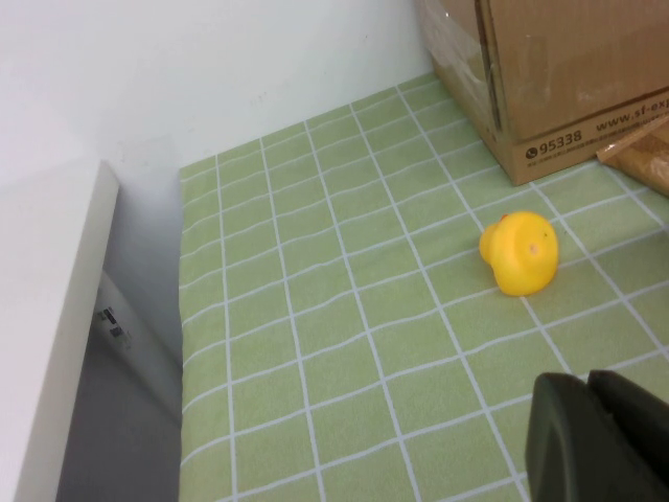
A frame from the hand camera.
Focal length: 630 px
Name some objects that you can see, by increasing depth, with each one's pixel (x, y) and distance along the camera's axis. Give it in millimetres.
1. yellow rubber duck: [521, 249], 360 mm
2. brown cardboard box: [546, 85], 397 mm
3. brown paper package: [643, 155], 410 mm

